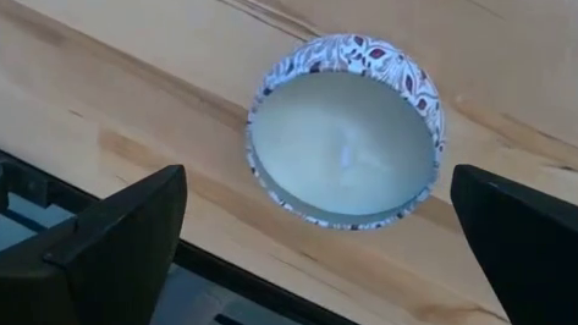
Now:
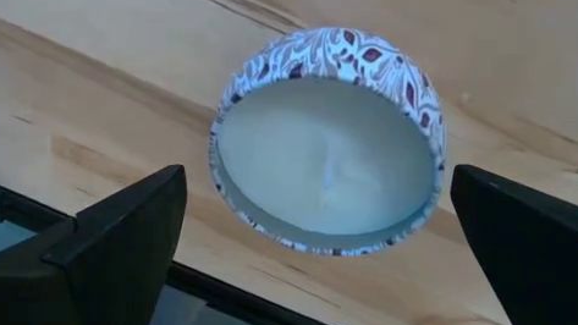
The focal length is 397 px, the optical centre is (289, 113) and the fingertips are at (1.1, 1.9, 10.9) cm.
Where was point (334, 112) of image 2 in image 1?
[347, 103]
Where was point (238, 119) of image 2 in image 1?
[269, 108]
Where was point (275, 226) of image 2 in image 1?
[300, 205]
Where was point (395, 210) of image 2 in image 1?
[402, 189]
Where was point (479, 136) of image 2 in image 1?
[472, 132]
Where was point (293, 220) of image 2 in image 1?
[314, 201]
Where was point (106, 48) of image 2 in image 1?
[155, 52]
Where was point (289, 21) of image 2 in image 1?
[310, 31]
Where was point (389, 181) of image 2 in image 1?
[396, 164]
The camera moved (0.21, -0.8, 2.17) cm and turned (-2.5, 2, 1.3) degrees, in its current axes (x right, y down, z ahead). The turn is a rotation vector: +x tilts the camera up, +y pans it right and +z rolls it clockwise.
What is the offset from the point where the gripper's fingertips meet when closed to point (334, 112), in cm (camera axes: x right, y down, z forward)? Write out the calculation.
Same point in image 1: (347, 103)
Lens distortion: small
Without the rotation = (347, 103) rotated by (2.5, -2, -1.3) degrees = (333, 85)
Disparity in y = 85 - 112 = -27 px
Pixels from centre = 85 - 113 = -28 px
Depth = (focal length * move down - pixels from centre * move ahead) / disparity = (397 * (-0.8) - (-28) * 2.17) / (-27) = (-317.6 - (-60.76)) / (-27) = -256.84 / (-27) = 9.5 cm
Right of the camera = (x - centre x) * depth / focal length = (334 - 289) * 9.5 / 397 = 1.1 cm
Down from the camera = (y - centre y) * depth / focal length = (112 - 113) * 9.5 / 397 = 0.0 cm
From the fingertips = (right, down, depth) - fingertips = (1.1, 0.0, 9.5) - (1.1, 1.9, 10.9) = (0.0, -1.9, -1.4) cm
Is that point where the fingertips would close? no
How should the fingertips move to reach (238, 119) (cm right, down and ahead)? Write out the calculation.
Same point in image 1: (269, 108)
Lens distortion: small
Without the rotation = (269, 108) rotated by (2.5, -2, -1.3) degrees = (255, 91)
Disparity in y = 91 - 119 = -28 px
Pixels from centre = 91 - 113 = -22 px
Depth = (focal length * move down - pixels from centre * move ahead) / disparity = (397 * (-0.8) - (-22) * 2.17) / (-28) = (-317.6 - (-47.74)) / (-28) = -269.86 / (-28) = 9.6 cm
Right of the camera = (x - centre x) * depth / focal length = (238 - 289) * 9.6 / 397 = -1.2 cm
Down from the camera = (y - centre y) * depth / focal length = (119 - 113) * 9.6 / 397 = 0.1 cm
From the fingertips = (right, down, depth) - fingertips = (-1.2, 0.1, 9.6) - (1.1, 1.9, 10.9) = (-2.3, -1.8, -1.3) cm
Is that point where the fingertips would close? no
